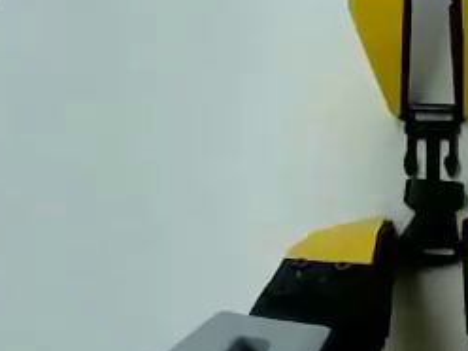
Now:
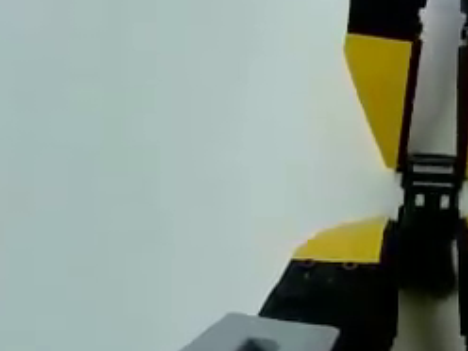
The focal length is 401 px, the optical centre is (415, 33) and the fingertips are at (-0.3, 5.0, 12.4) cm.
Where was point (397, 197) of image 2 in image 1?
[400, 146]
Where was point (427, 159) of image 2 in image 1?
[427, 107]
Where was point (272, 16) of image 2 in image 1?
[273, 10]
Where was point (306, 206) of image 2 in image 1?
[305, 187]
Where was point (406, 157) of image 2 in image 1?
[408, 104]
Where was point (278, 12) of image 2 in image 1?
[278, 7]
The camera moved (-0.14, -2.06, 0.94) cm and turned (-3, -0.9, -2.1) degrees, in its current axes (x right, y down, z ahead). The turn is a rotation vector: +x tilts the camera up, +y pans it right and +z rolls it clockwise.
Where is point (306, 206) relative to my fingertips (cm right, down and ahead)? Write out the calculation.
Match in image 1: (305, 187)
Lens distortion: too large to triangulate
Depth by eye ≈ 13.1 cm
Right of the camera ≈ -3.9 cm
Down from the camera ≈ 6.2 cm
From the fingertips = (right, down, depth) - fingertips = (-3.9, 6.2, 13.1) - (-0.3, 5.0, 12.4) = (-3.6, 1.2, 0.7) cm
Between the fingers? maybe
